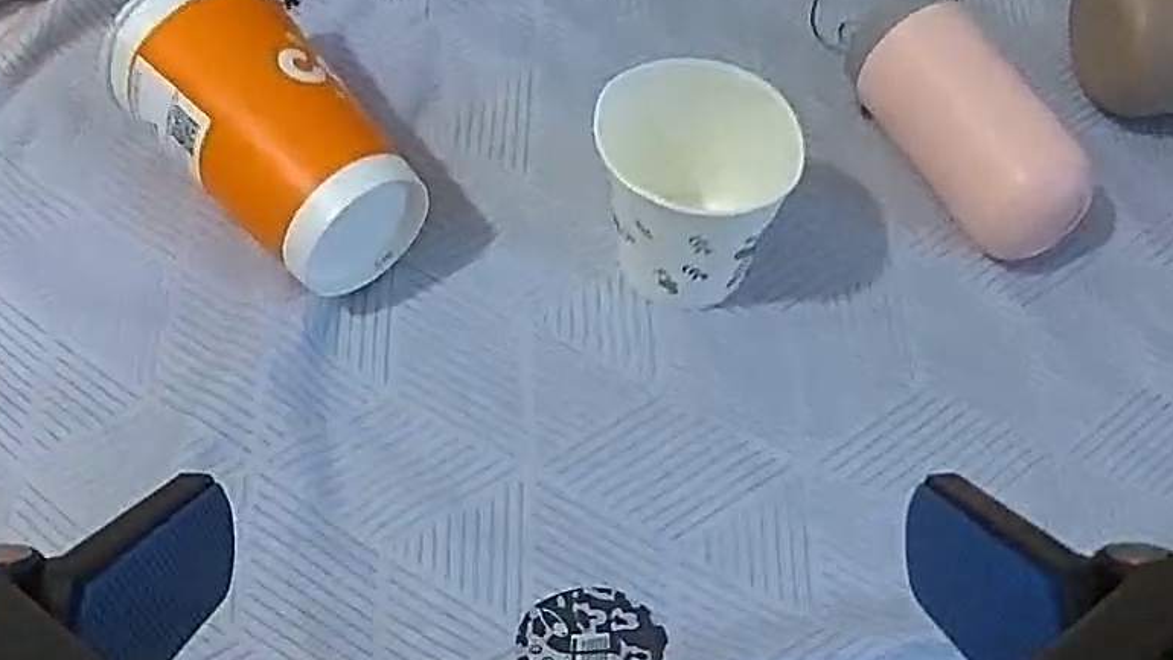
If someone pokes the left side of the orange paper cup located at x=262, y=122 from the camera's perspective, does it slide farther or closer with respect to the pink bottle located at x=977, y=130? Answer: closer
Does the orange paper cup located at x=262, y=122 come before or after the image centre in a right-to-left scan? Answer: after
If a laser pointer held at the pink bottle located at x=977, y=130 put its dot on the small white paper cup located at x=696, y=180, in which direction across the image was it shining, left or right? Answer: left
